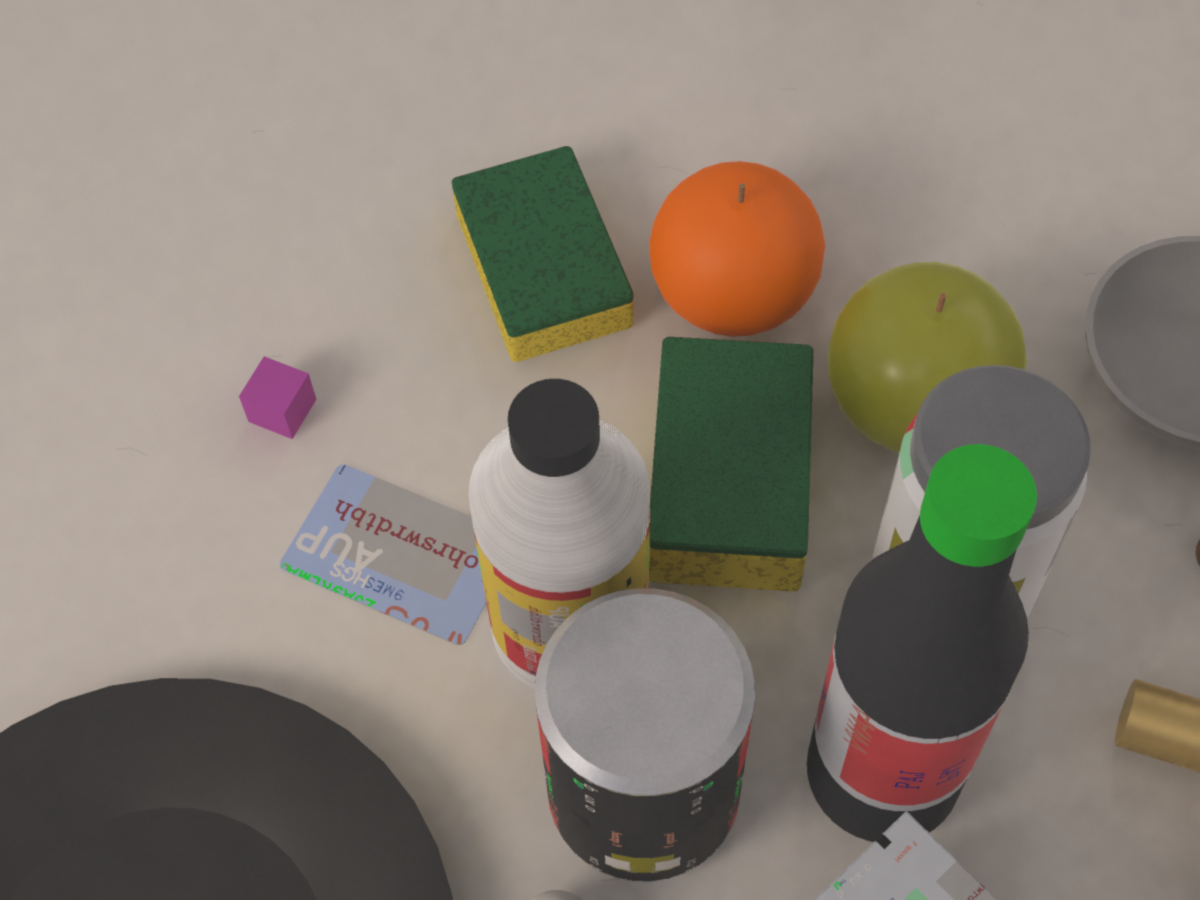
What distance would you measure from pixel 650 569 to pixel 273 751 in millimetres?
165

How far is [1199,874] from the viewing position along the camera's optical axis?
0.687 m

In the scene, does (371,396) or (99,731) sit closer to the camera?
(99,731)

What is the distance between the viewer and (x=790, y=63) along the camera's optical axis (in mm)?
881

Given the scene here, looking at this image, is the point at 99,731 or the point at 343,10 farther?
the point at 343,10

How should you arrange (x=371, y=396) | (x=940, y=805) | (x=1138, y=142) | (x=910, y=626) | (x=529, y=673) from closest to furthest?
(x=910, y=626) < (x=940, y=805) < (x=529, y=673) < (x=371, y=396) < (x=1138, y=142)

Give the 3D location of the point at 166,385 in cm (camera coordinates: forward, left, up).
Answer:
(79.9, 18.9, 2.8)

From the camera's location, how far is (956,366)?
716 millimetres

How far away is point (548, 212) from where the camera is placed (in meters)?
0.807

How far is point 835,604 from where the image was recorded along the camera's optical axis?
29.24 inches

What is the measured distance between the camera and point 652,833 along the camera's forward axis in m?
0.632

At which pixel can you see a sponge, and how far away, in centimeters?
(543,253), 79.7 centimeters

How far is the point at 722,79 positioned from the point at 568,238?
13.5 centimetres

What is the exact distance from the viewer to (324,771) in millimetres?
698

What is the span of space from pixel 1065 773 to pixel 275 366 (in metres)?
0.363

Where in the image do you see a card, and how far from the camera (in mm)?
(392, 554), 756 mm

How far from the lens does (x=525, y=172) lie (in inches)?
32.22

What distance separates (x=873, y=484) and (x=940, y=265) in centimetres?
9.6

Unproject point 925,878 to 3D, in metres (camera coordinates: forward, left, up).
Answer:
(0.614, -0.109, -0.144)
